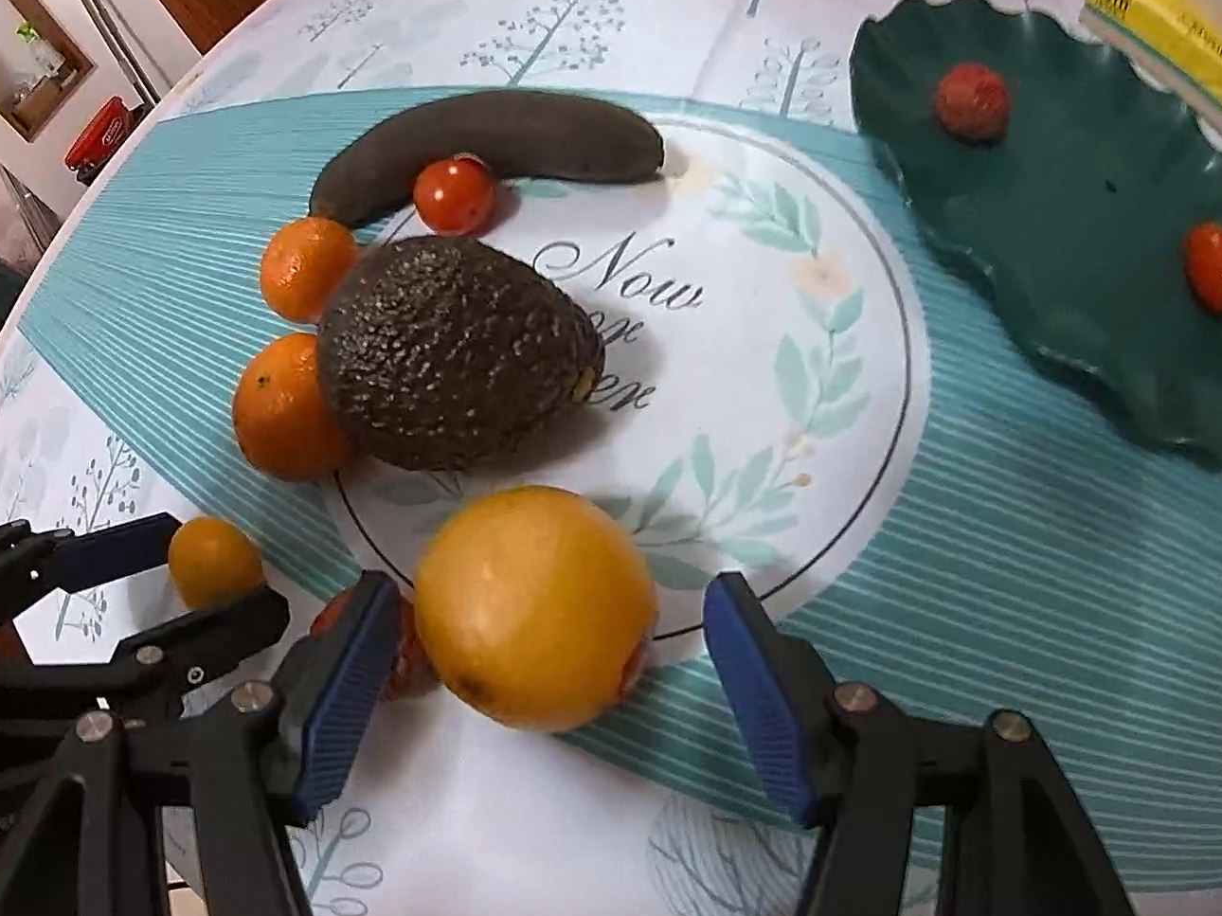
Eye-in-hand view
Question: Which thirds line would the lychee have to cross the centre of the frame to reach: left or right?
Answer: Left.

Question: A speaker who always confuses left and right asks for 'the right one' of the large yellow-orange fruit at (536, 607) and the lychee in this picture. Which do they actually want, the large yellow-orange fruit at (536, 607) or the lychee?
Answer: The large yellow-orange fruit.

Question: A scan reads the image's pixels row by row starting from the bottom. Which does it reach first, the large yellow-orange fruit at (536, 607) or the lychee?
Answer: The large yellow-orange fruit.

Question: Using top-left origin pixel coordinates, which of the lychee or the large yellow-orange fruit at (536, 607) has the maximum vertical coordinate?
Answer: The large yellow-orange fruit.

